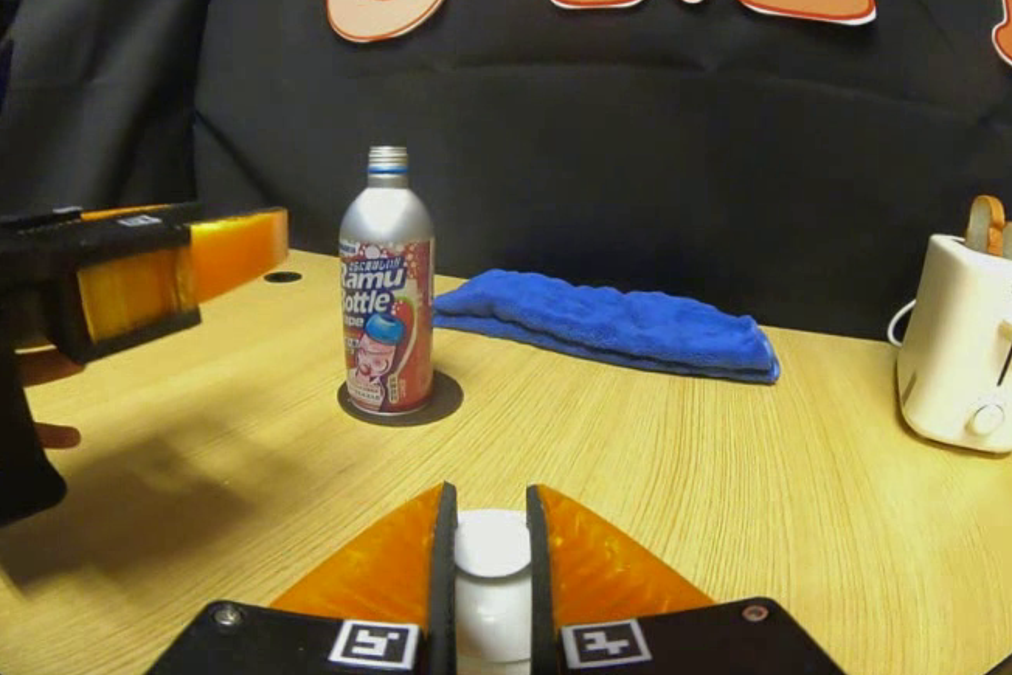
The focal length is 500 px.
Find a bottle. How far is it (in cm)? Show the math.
Pixel: (387, 304)
Edges: (340, 281), (432, 281)
Apparent span = 432 - 340 = 92 px
Real span ≈ 5.8 cm
Depth = focal length · real span / apparent span = 500 · 5.8 / 92 = 31.5 cm
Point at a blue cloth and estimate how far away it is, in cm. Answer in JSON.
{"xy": [606, 323], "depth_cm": 44.7}
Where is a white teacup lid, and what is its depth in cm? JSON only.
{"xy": [492, 554], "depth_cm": 11.0}
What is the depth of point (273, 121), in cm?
78.8
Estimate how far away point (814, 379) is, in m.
0.372
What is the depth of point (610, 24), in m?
0.481
